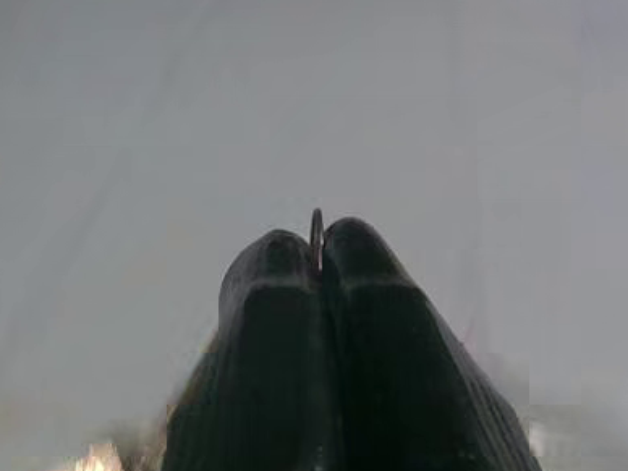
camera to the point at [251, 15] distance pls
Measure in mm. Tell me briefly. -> Looking through the camera, the point at [251, 15] is about 296 mm away.
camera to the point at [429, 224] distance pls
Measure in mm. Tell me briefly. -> Looking through the camera, the point at [429, 224] is about 203 mm away.
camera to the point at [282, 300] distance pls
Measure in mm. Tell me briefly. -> Looking through the camera, the point at [282, 300] is about 72 mm away.
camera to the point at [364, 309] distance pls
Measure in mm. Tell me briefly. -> Looking through the camera, the point at [364, 309] is about 73 mm away.
